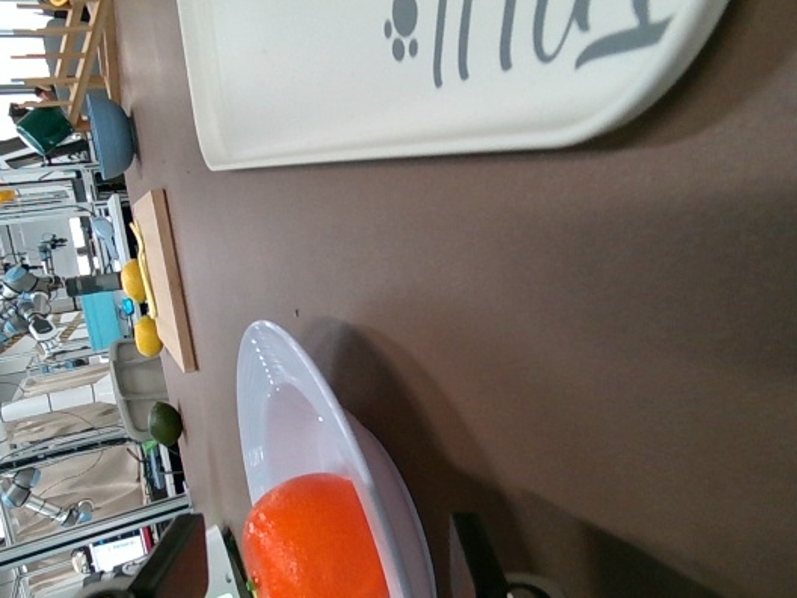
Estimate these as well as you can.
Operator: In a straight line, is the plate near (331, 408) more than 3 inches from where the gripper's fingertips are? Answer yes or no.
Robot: No
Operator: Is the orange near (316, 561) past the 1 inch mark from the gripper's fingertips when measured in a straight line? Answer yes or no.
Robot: Yes
